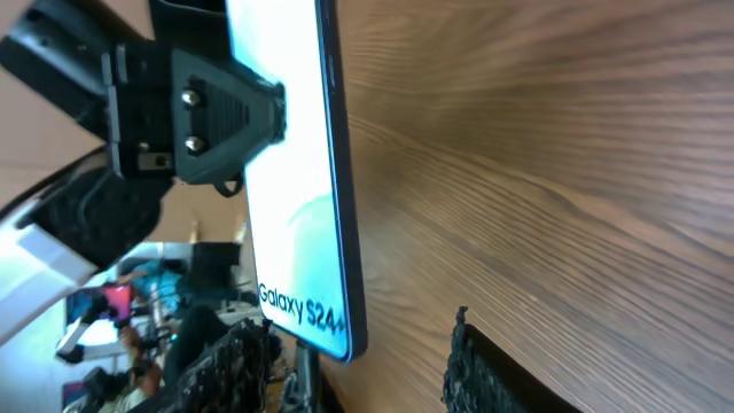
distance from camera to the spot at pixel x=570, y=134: 255 millimeters
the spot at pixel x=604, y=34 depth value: 239 millimeters
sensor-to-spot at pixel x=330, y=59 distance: 114 millimeters
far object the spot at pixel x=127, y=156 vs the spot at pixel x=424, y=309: the spot at pixel x=424, y=309
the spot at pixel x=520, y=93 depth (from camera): 289 millimeters
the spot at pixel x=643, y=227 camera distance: 217 millimeters
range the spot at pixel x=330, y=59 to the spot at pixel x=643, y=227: 212 millimeters
